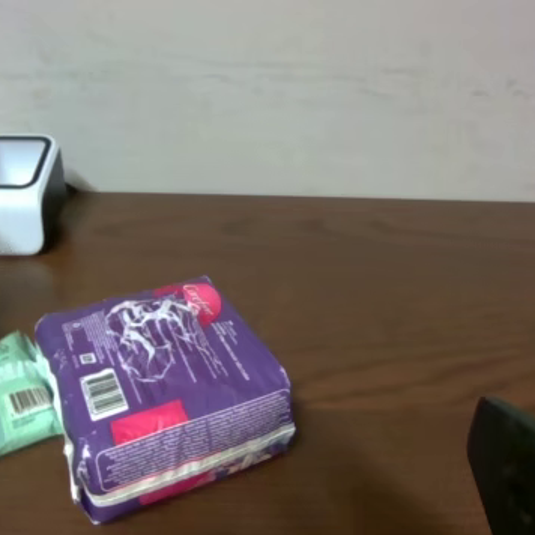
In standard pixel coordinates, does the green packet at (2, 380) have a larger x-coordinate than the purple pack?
No

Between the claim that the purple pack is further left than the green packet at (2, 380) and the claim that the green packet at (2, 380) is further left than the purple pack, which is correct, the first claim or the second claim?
The second claim

